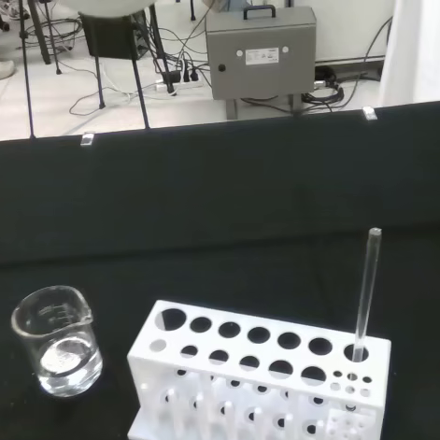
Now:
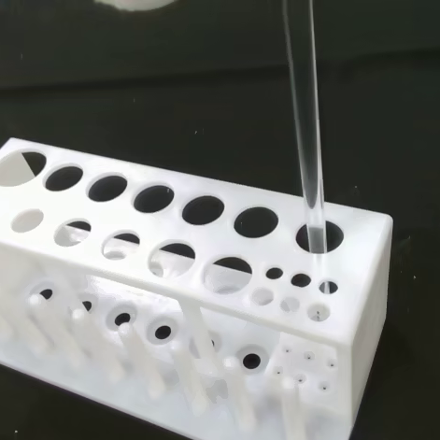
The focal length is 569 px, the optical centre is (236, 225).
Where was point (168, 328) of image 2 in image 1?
[255, 414]
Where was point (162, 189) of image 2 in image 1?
[260, 328]
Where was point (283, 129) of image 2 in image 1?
[297, 281]
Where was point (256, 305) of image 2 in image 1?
[333, 391]
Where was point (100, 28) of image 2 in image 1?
[151, 208]
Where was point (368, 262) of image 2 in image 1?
[384, 365]
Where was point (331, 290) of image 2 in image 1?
[368, 381]
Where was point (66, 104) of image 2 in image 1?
[143, 265]
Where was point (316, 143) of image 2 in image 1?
[367, 312]
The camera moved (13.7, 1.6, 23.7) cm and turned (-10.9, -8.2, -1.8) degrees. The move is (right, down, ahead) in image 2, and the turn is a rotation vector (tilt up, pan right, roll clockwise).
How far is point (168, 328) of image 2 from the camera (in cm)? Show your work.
Match in image 1: (255, 414)
Lens distortion: small
With the camera's turn undone = (255, 414) rotated by (10.9, 8.2, 1.8) degrees = (331, 303)
Shift in x = 331 - 168 = 163 px
Pixels from centre = 331 - 236 = 95 px
Depth = (focal length * move right - pixels from centre * move ahead) / shift = (569 * 13.7 - 95 * 23.7) / 163 = (7795.3 - 2251.5) / 163 = 5543.8 / 163 = 34.0 cm
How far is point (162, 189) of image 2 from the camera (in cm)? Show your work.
Match in image 1: (260, 328)
Lens distortion: small
With the camera's turn undone = (260, 328) rotated by (10.9, 8.2, 1.8) degrees = (340, 221)
Shift in x = 340 - 162 = 178 px
Pixels from centre = 340 - 236 = 104 px
Depth = (focal length * move right - pixels from centre * move ahead) / shift = (569 * 13.7 - 104 * 23.7) / 178 = (7795.3 - 2464.8) / 178 = 5330.5 / 178 = 29.9 cm
